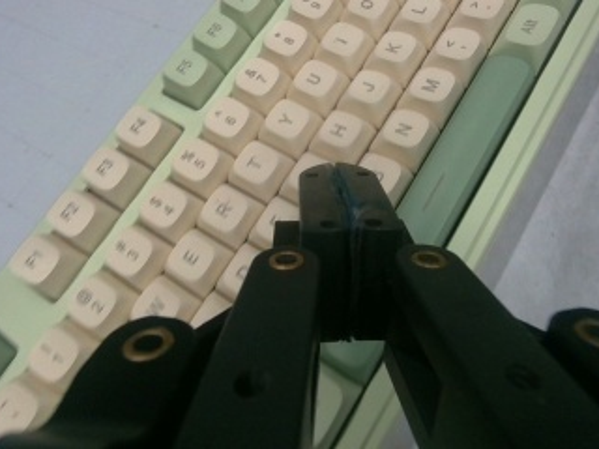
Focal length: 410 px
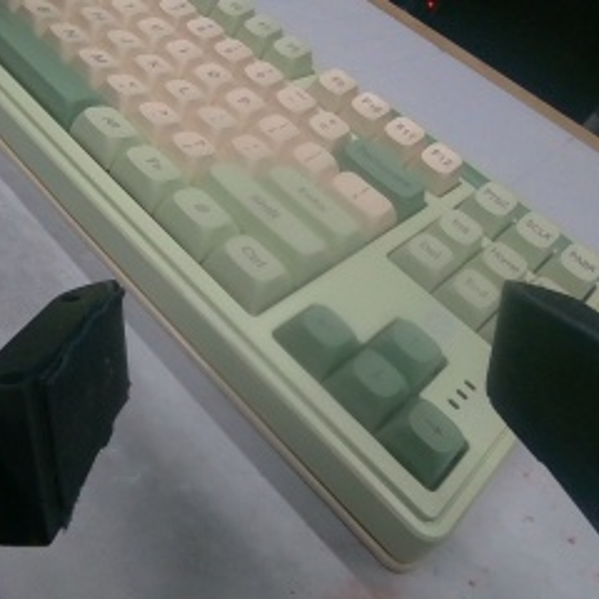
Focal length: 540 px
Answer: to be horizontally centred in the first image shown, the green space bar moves left.
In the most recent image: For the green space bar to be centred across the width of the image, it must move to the right.
